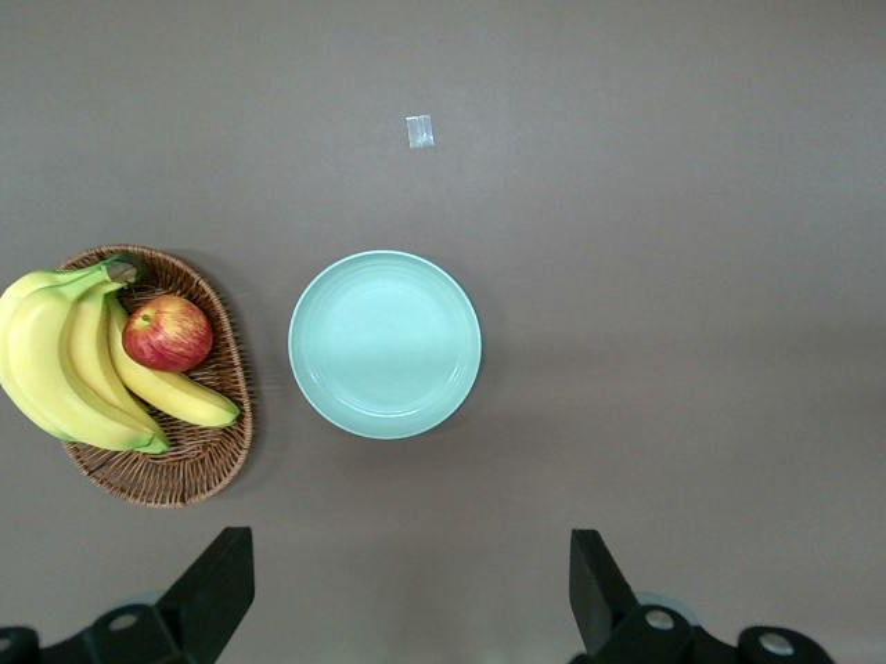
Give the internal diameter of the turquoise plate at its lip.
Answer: 19 cm.
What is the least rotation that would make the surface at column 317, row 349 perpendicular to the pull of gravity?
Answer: 22°.
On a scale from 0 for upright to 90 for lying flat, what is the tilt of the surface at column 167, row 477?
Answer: 60°.
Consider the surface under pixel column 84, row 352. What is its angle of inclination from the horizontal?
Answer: 41°.
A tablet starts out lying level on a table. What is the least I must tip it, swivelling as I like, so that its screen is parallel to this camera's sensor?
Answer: 10°.
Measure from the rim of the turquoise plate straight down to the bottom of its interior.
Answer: 2 cm.
